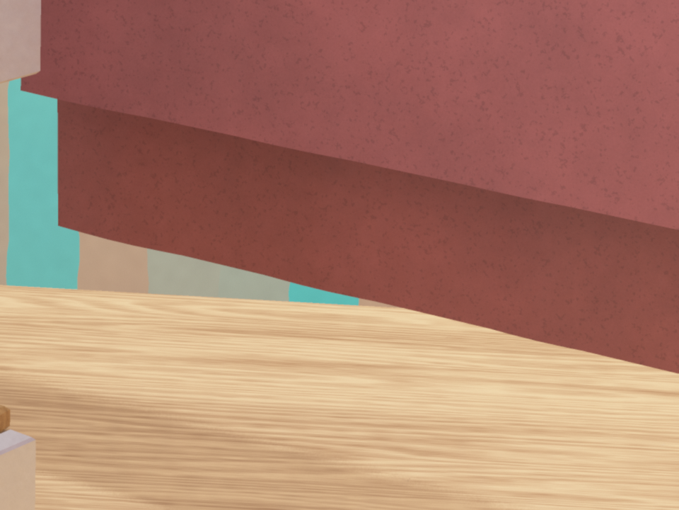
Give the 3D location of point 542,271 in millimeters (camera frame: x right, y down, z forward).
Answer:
(75, 6, 989)

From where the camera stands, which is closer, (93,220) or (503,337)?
(93,220)

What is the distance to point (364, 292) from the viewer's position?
1031 mm

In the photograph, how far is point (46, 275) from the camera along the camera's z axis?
5.369 feet

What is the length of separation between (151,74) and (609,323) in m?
0.199

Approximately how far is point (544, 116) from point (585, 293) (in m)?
0.077

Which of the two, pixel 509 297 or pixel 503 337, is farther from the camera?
pixel 503 337

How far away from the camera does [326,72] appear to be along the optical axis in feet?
3.222

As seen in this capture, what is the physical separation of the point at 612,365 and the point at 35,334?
0.290 meters

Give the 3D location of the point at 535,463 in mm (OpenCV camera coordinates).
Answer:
(89, 95, 1217)

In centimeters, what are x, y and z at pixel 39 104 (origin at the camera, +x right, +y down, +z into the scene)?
(-18.0, -9.0, 160.1)

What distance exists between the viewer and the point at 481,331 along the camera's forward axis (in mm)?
1373

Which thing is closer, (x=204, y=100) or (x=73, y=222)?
(x=204, y=100)

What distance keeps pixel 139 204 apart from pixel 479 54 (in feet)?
0.607

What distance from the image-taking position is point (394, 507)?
45.86 inches

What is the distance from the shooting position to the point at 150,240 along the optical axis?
1.074 m

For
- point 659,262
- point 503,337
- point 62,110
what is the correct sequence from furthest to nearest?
point 503,337 > point 62,110 > point 659,262

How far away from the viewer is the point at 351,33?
973 millimetres

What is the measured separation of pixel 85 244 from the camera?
162.9 centimetres

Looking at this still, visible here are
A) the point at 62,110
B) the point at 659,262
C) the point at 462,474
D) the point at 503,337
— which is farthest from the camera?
the point at 503,337

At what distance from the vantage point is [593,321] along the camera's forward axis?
3.232 ft
